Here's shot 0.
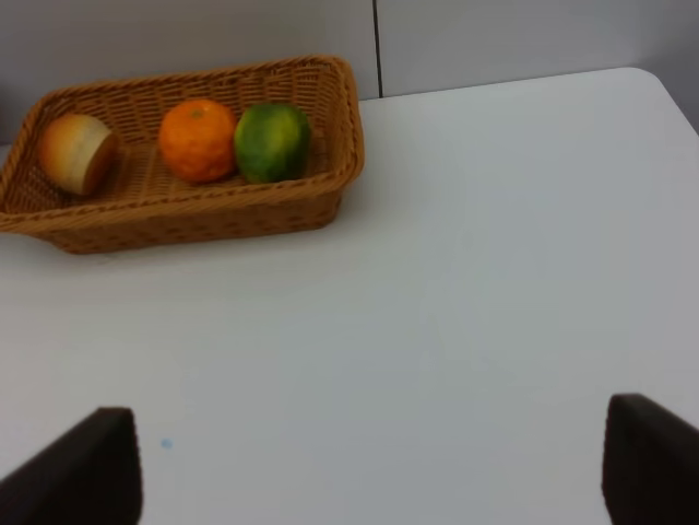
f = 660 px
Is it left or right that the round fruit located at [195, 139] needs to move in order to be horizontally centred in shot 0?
right
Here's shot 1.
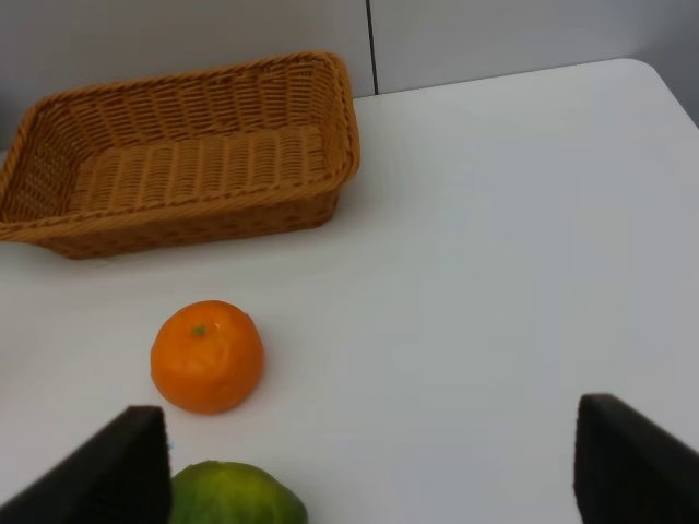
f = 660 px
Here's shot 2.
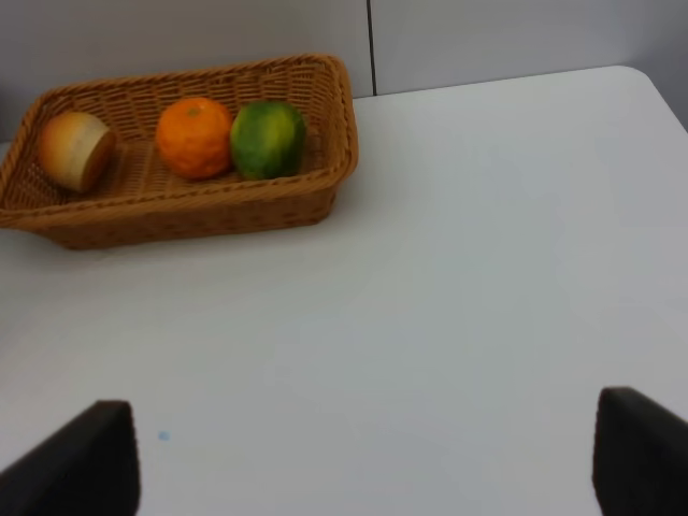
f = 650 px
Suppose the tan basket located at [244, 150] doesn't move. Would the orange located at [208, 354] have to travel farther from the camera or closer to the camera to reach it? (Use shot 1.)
farther
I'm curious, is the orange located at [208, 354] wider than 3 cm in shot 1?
yep
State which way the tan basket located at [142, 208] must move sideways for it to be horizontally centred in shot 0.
right
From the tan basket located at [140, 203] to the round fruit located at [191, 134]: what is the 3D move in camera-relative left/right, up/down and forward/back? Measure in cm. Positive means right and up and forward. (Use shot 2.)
+2.5, +6.6, +6.3
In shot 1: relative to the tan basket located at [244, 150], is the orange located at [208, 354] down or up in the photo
down
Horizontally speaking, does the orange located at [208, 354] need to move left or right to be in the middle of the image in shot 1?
right
